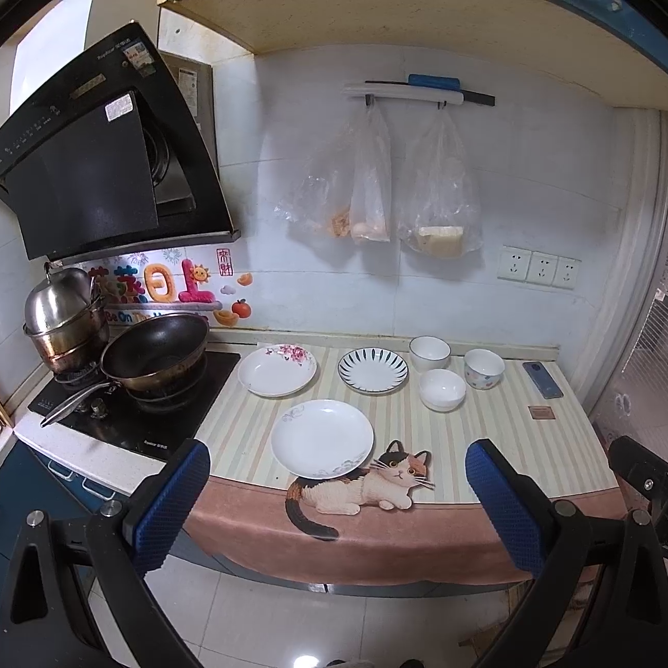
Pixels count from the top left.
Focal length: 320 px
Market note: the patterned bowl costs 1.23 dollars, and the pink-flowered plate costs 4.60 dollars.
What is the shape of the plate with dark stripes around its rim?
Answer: Round
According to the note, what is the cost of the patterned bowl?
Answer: The patterned bowl costs 1.23 dollars.
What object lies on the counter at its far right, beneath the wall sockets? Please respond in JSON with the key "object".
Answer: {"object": "mobile phone"}
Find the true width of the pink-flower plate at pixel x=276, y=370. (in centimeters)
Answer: 21.0
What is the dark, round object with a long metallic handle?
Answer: It is a frying pan or wok.
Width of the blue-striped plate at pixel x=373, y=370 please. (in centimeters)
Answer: 18.5
